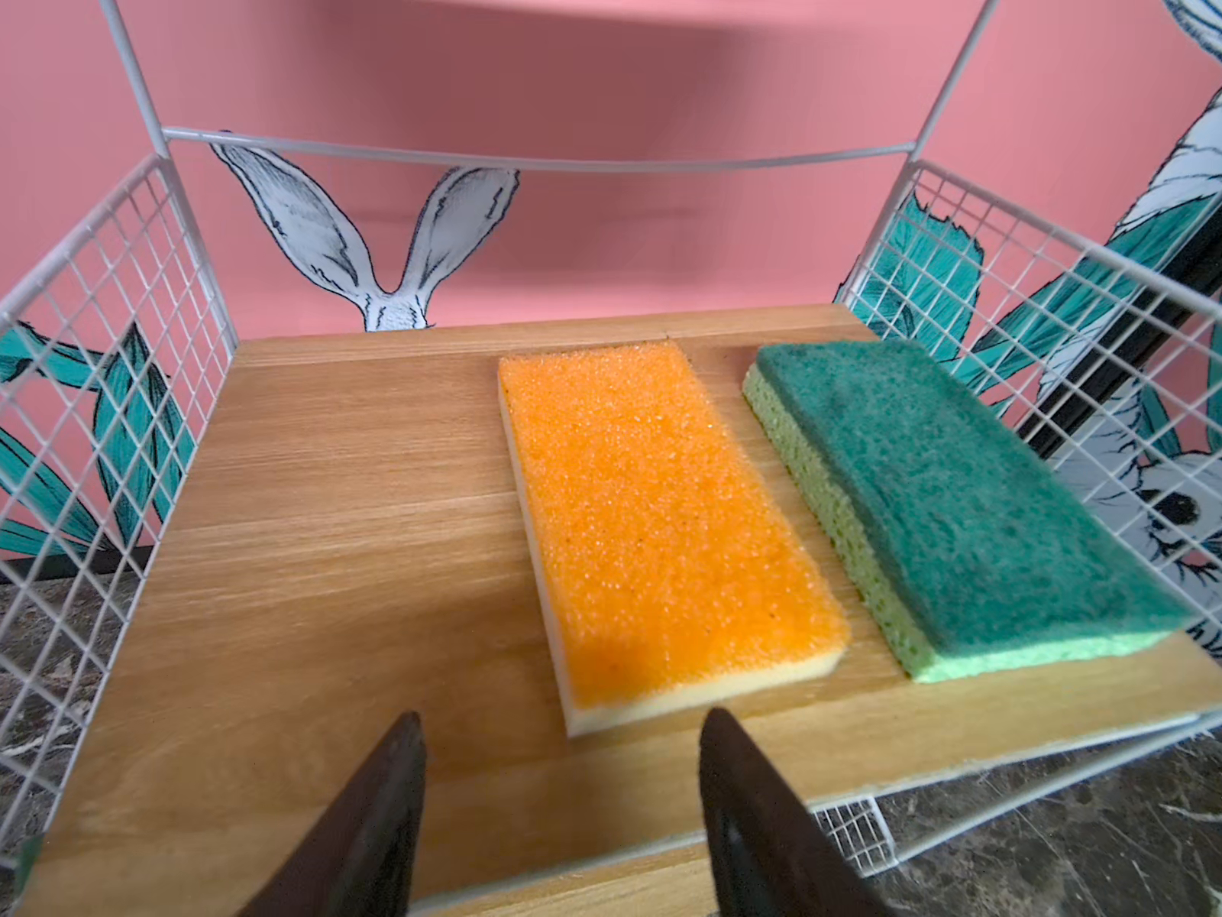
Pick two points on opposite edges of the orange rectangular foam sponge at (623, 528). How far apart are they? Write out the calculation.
Actual size ≈ 6.9 cm
Edges: (531, 548), (772, 498)
Size in pixels = √((772 - 531)² + (548 - 498)²) = 246 px
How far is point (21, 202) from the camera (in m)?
0.28
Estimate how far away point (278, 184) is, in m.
0.30
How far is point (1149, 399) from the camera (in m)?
0.49
